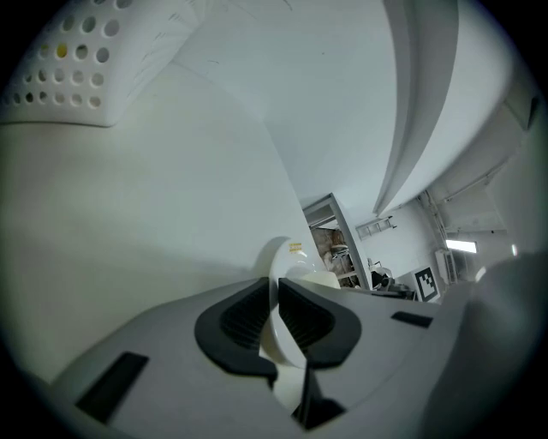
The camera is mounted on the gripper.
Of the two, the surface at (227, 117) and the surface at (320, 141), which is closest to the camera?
The surface at (227, 117).
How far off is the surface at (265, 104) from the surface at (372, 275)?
335.0 cm.
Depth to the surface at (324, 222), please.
204.4 cm.
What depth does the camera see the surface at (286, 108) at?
35.9 cm.
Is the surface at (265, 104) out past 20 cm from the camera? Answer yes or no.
Yes.
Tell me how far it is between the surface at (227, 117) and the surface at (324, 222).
207.6 cm.
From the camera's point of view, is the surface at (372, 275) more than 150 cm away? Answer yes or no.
Yes.
